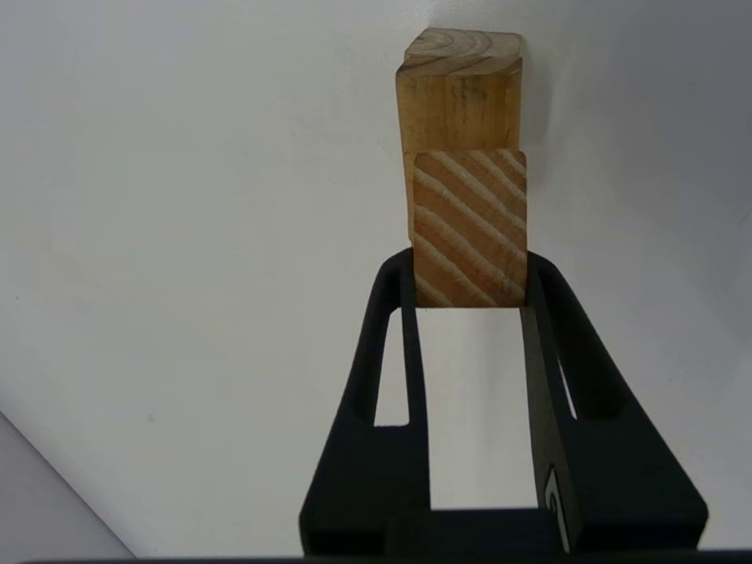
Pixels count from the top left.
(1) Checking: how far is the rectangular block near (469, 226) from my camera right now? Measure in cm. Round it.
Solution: 10 cm
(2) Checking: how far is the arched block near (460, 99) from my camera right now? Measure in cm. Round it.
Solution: 10 cm
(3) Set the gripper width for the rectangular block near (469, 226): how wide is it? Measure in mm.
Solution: 24 mm
